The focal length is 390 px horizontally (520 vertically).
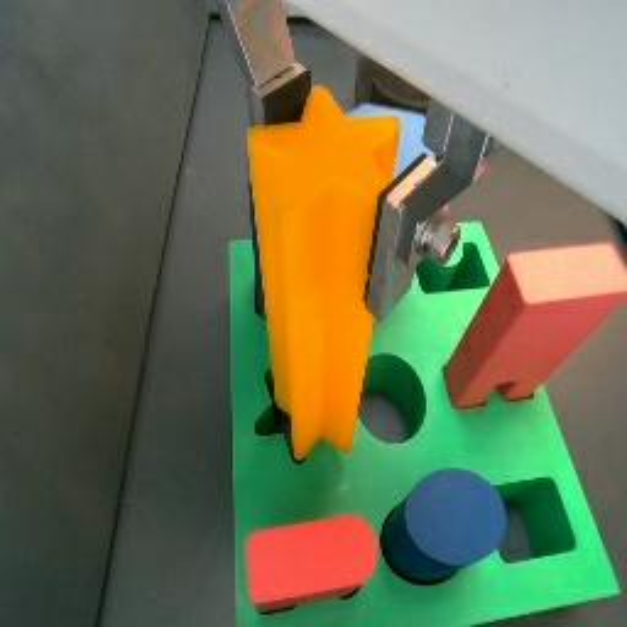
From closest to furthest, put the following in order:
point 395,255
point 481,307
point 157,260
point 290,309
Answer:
point 395,255, point 290,309, point 481,307, point 157,260

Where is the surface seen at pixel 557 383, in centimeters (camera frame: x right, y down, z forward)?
(22.7, 4.5, 34.3)

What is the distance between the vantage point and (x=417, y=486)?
200 millimetres

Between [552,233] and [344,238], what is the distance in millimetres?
395

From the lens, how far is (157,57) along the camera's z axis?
440mm

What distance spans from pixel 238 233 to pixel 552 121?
35.5 cm

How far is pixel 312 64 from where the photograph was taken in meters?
0.53

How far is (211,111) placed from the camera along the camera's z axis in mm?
478

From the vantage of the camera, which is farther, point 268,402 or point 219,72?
point 219,72

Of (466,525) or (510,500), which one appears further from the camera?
(510,500)

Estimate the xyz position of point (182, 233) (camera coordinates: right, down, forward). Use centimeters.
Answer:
(-12.7, -6.4, 39.4)

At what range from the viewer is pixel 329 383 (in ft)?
0.61

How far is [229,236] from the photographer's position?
1.299 feet

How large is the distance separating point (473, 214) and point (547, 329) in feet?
0.79

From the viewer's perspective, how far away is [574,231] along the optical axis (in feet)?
1.39

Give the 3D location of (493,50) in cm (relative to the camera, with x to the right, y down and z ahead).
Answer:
(3.2, -3.4, 6.4)

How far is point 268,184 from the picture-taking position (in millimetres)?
130

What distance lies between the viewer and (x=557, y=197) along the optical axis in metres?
0.45

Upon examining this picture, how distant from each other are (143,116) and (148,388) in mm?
219

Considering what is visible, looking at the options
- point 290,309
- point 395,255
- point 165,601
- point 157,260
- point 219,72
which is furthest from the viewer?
point 219,72

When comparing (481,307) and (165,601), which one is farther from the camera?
(165,601)

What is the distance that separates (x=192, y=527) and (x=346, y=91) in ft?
1.42

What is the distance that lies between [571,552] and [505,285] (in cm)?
14.1
